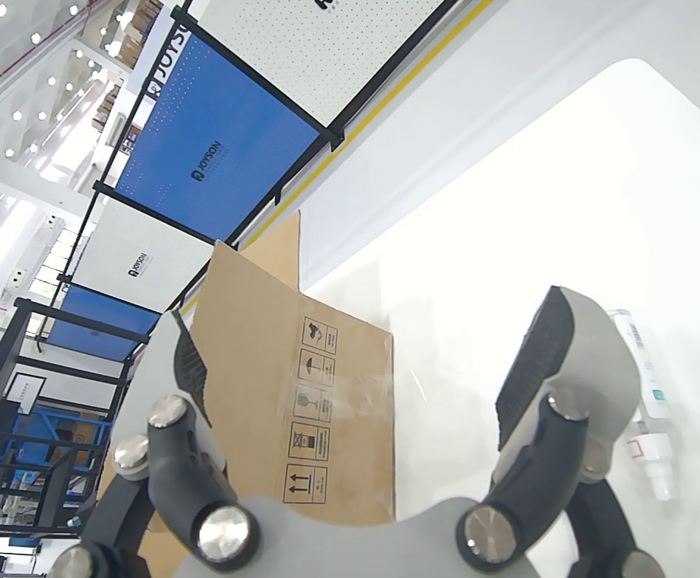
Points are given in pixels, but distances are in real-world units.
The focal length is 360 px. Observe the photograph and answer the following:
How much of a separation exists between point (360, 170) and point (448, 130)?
0.645m

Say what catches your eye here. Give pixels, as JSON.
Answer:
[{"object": "bottle", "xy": [648, 382]}]

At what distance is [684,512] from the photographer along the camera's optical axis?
220mm

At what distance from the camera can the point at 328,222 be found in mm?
2182

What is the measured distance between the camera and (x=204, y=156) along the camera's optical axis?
2.683 m

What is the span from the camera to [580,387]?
0.251 ft

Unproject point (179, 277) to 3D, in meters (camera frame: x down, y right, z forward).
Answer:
(-0.077, -1.737, 3.709)

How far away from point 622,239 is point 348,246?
5.357 feet

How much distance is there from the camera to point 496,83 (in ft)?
4.784

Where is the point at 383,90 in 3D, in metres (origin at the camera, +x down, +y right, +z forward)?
(-1.272, 0.203, 2.242)

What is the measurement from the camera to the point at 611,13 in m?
1.116

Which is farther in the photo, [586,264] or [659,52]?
[659,52]

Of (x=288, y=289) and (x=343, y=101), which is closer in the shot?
(x=288, y=289)

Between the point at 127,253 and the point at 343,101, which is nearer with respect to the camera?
the point at 343,101

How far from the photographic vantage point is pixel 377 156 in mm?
2018

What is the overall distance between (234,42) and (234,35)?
37mm

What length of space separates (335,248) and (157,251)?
2190 mm

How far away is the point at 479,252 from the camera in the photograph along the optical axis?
436mm
